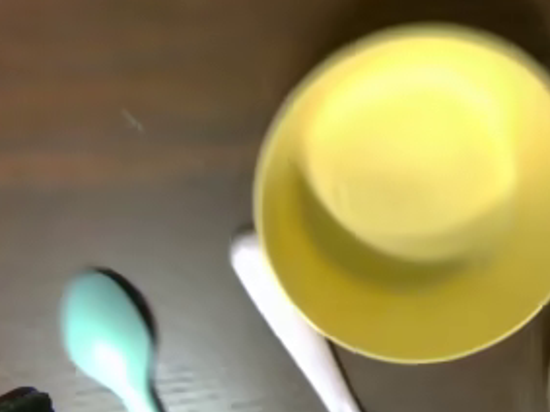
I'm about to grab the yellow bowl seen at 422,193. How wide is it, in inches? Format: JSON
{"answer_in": 4.8}
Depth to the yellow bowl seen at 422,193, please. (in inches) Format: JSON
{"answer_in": 10.4}
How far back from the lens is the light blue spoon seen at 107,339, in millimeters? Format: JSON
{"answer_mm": 259}
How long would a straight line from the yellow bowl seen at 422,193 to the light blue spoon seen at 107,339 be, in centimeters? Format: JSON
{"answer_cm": 14.3}
